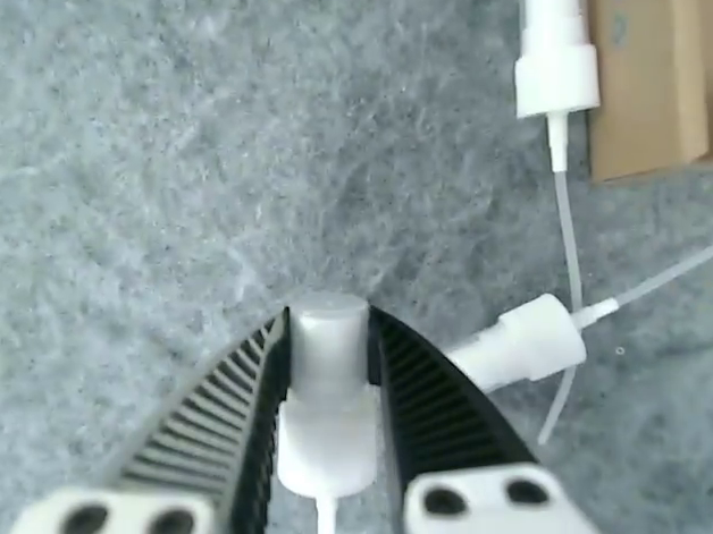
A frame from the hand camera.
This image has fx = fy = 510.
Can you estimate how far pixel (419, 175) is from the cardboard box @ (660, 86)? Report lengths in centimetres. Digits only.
7.5
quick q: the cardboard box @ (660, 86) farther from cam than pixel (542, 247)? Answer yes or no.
No.
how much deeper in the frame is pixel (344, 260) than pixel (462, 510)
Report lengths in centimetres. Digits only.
10.3
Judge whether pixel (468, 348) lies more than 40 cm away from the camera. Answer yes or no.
No.
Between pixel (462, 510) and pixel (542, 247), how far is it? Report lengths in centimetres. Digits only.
11.6
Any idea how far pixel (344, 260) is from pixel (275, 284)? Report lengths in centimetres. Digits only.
2.6
